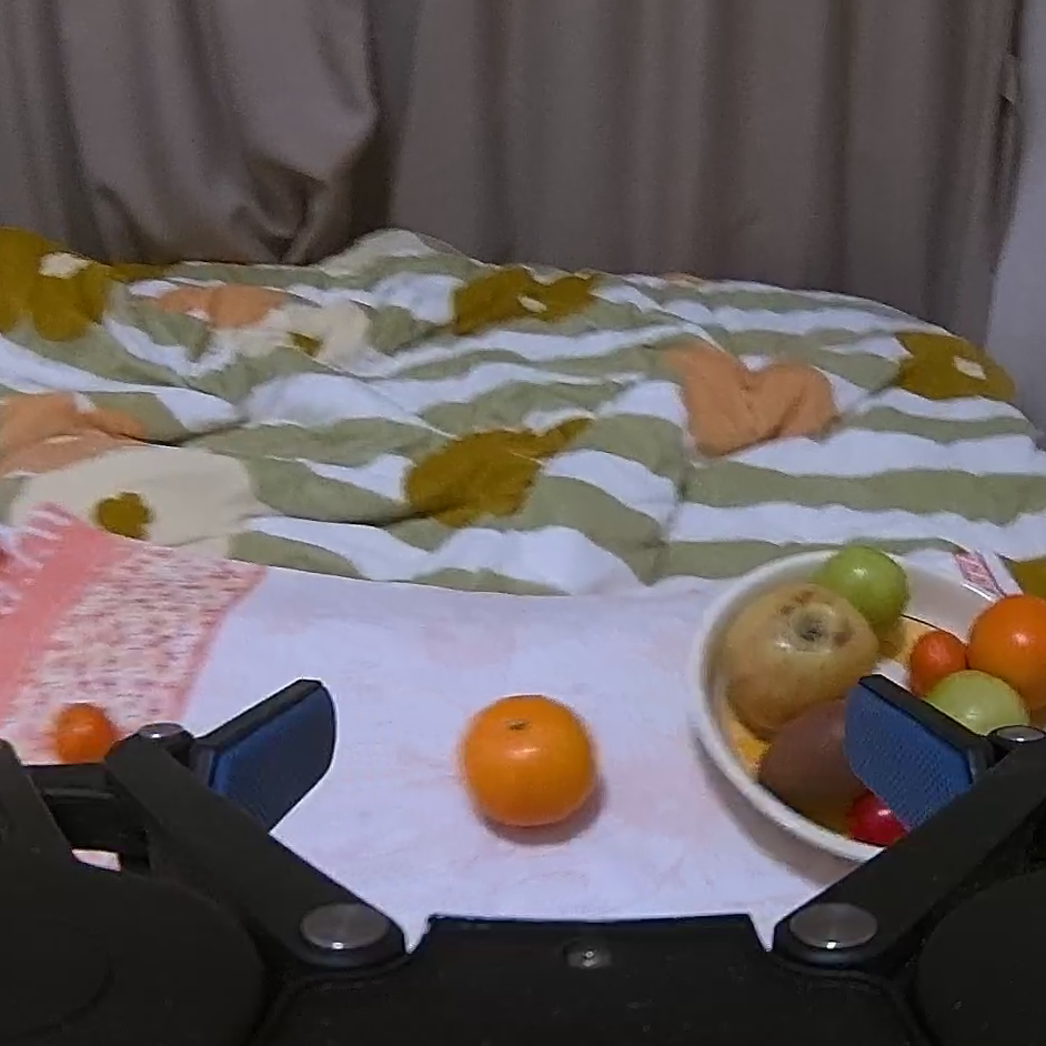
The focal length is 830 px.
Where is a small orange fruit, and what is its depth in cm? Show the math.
Position in the image: (529, 771)
Endpoints: (459, 761), (594, 761)
Size in the image = 594 - 459 = 135 px
True size ~ 5.6 cm
Depth = focal length * true size / size in the image = 830 * 5.6 / 135 = 34.4 cm
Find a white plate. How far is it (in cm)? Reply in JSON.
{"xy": [942, 600], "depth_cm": 43.5}
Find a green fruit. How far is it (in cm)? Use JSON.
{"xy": [862, 575], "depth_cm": 40.7}
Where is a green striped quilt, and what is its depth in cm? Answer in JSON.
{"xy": [399, 410], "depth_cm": 95.3}
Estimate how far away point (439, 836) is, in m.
0.335
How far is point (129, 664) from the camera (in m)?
0.399
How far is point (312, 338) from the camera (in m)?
1.093
